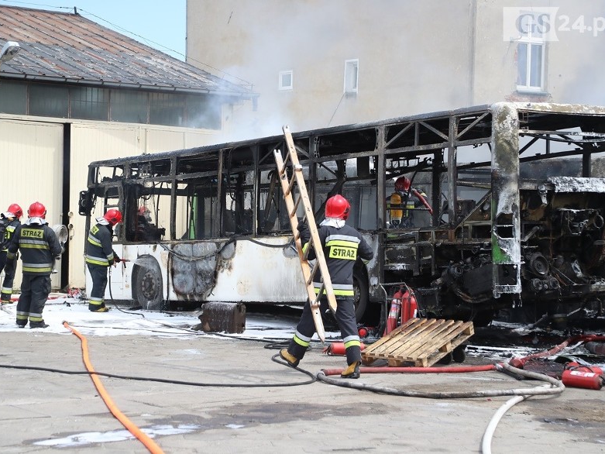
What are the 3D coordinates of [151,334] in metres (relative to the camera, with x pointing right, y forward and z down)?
(-1.97, 13.13, 1.40)

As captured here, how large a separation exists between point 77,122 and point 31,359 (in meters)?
12.8

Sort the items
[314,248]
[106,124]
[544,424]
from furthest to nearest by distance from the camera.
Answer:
[106,124] > [314,248] > [544,424]

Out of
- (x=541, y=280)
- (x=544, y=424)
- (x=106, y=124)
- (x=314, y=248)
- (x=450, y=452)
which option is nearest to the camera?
(x=450, y=452)

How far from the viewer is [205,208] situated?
54.2 feet

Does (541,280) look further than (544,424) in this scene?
Yes

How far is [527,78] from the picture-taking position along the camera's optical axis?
2764 cm

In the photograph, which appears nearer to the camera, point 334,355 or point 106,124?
point 334,355

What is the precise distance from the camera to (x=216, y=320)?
13327mm

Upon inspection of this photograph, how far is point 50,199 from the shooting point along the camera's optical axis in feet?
71.6

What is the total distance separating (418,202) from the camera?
14.5 m

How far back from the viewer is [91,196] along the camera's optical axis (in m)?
18.6

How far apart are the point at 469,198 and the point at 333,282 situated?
7.87 m

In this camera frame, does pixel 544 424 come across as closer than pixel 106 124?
Yes

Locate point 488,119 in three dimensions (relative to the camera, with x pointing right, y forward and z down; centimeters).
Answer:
(216, 1172, -125)

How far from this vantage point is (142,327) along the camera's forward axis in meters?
14.1

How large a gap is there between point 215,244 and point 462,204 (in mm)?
4040

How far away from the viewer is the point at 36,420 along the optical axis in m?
6.22

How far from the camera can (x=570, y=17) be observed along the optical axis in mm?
27889

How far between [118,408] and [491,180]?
5.90 metres

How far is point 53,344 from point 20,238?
2.38 metres

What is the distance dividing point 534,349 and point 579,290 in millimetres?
867

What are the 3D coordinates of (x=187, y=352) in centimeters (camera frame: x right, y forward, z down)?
(-123, 1084, 136)
